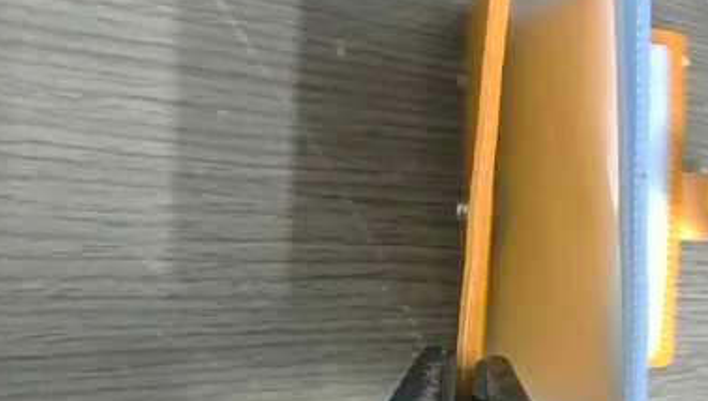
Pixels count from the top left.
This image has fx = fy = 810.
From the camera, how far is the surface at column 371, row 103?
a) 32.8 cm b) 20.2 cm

b

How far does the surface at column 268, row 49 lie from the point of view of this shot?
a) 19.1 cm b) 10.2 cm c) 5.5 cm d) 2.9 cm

a

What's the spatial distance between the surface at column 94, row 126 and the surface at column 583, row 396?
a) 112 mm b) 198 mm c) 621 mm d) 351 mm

a

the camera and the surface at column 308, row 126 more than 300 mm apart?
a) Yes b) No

b

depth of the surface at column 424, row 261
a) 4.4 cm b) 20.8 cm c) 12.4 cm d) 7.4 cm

b

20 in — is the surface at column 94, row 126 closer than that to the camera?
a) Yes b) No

a

